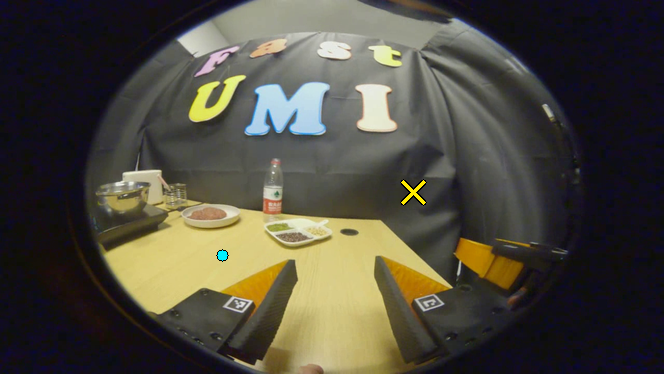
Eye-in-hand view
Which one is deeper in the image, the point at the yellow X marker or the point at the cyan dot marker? The point at the yellow X marker.
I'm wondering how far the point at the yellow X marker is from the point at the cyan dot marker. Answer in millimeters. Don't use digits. Six hundred seventy-six millimetres.
